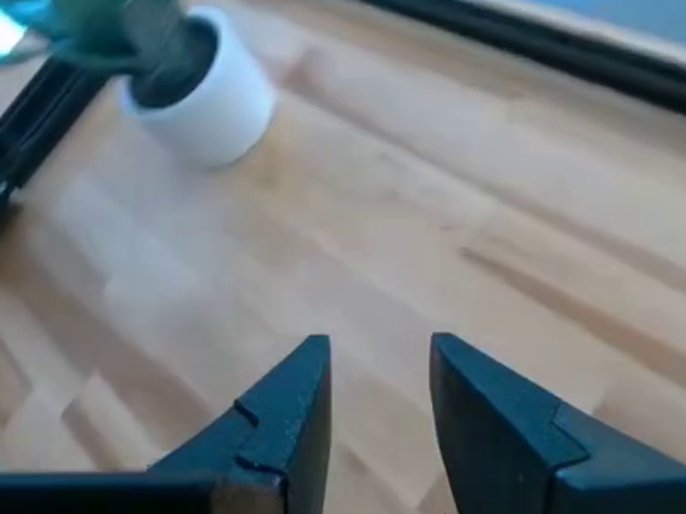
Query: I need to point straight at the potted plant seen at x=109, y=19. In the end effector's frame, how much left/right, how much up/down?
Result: Shift 0.137 metres to the left and 0.074 metres up.
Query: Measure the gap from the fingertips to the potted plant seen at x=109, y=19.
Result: Estimated at 0.285 metres.
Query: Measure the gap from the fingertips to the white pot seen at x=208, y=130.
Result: Estimated at 0.342 metres.
